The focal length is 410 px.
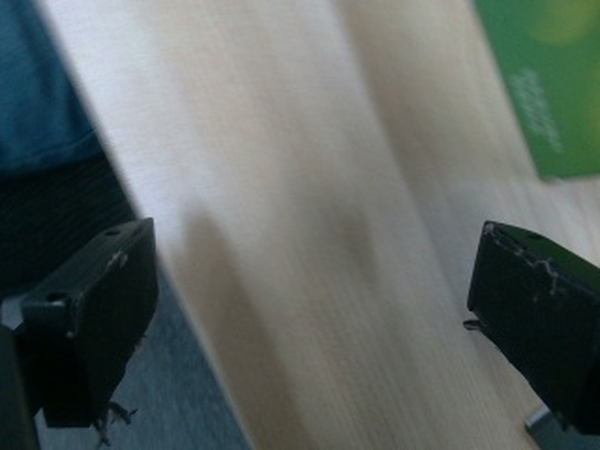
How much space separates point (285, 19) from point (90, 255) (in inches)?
3.70

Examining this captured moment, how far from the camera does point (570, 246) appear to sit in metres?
0.142

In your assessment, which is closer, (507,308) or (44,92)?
(507,308)

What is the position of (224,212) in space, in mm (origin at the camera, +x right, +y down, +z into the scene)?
(-24, -4, 126)

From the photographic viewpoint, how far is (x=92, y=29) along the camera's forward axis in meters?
0.119

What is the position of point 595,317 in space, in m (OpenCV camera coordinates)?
(0.046, 0.014, 0.066)

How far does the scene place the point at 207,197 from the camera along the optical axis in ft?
0.412

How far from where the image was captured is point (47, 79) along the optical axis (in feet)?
0.605

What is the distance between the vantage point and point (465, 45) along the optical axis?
0.135 metres

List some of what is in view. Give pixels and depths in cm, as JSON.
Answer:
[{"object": "carton", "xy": [589, 85], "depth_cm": 11.3}]

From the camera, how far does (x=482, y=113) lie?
13.7 centimetres

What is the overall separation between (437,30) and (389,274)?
0.263 feet

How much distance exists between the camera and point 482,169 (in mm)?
137

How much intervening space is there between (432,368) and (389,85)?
0.308 ft

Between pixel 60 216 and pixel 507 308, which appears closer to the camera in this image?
pixel 507 308

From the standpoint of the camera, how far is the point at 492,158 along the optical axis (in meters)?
0.138

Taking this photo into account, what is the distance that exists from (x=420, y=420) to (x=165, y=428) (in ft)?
2.259
